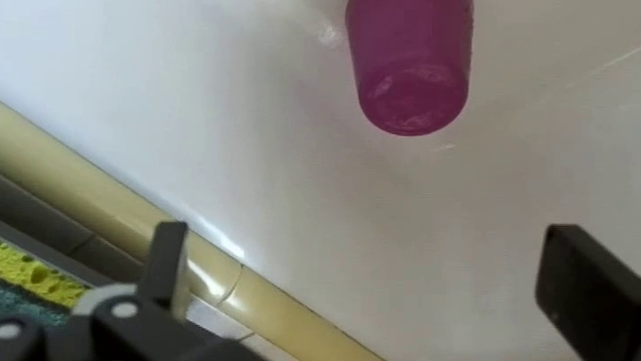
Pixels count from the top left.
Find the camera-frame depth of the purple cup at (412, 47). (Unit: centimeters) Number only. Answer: 34.6
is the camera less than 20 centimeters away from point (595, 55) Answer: No
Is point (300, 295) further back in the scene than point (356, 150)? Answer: No
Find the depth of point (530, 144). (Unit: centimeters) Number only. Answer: 46.8
